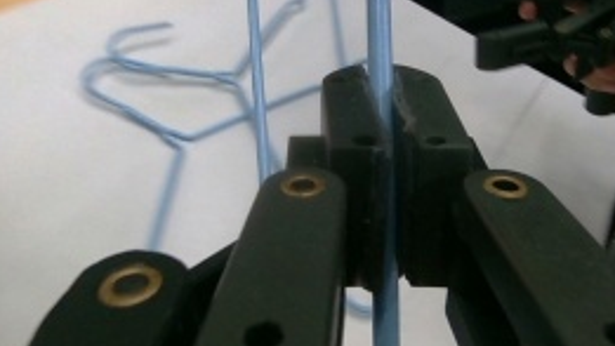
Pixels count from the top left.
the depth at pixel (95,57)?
roughly 415 millimeters
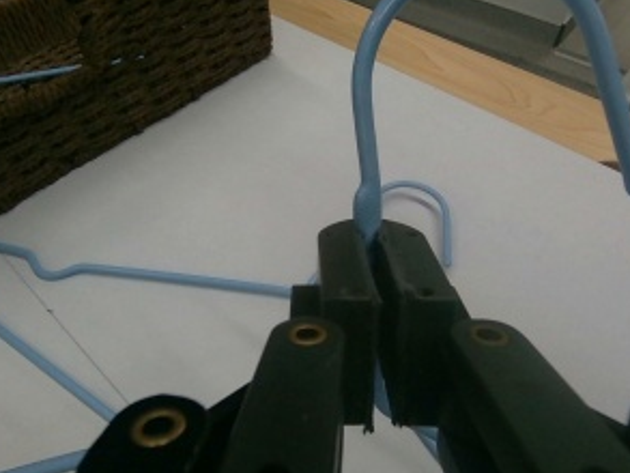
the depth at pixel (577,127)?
roughly 358 millimeters
